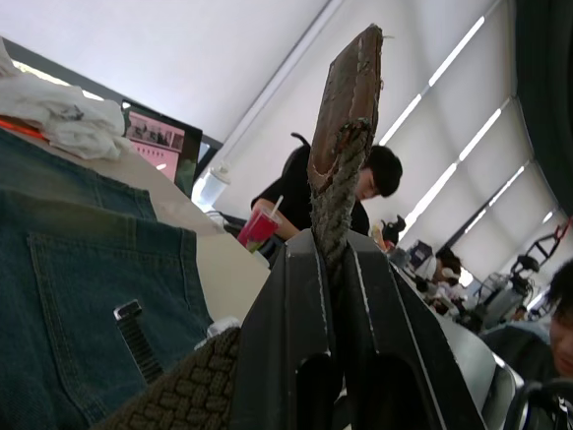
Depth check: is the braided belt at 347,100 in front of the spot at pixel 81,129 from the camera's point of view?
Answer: yep
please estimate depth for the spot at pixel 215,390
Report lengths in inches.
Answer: 2.6
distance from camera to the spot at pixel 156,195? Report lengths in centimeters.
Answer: 59.7
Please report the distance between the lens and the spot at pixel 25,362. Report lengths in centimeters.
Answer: 21.8
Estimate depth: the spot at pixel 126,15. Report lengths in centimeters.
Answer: 85.7
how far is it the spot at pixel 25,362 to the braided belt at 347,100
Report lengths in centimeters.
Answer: 23.5
